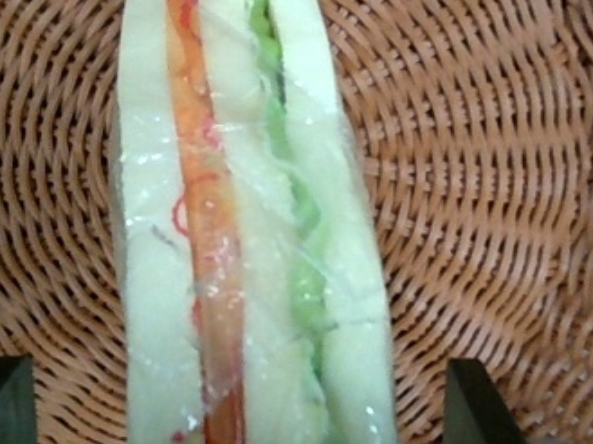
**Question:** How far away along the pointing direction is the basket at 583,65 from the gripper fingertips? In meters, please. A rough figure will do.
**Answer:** Around 0.06 meters forward.

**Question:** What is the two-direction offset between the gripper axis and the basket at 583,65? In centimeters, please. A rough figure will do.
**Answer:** Shift 10 centimeters to the right and 7 centimeters up.

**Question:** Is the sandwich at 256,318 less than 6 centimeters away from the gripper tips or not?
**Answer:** Yes

